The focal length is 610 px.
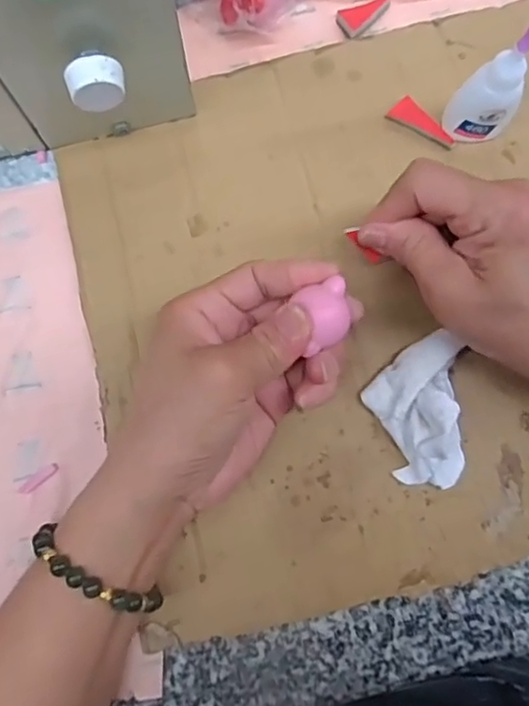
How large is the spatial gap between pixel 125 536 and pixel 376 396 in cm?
13.5

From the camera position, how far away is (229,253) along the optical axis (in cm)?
32.7

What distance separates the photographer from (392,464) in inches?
12.38

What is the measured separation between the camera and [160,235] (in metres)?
0.328

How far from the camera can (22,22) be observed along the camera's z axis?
23.8cm

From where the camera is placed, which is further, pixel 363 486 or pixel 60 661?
pixel 363 486

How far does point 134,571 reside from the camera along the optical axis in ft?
0.877

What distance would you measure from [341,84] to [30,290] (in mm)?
211

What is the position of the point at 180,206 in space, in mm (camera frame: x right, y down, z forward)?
(-46, -81, 331)

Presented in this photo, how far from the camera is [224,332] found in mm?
282

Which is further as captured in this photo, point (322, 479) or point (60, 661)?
point (322, 479)

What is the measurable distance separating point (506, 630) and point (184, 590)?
0.506 ft

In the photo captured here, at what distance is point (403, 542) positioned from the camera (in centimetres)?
31.1

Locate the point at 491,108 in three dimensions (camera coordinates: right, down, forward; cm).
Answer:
(11.6, -12.5, 30.2)

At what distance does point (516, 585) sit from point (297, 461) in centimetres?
12.0

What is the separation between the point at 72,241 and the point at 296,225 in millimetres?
123

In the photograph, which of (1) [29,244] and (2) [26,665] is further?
(1) [29,244]

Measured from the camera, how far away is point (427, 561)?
310 mm

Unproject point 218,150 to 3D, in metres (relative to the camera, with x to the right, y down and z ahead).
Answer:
(-0.026, -0.115, 0.337)

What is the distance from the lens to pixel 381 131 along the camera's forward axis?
0.338 m
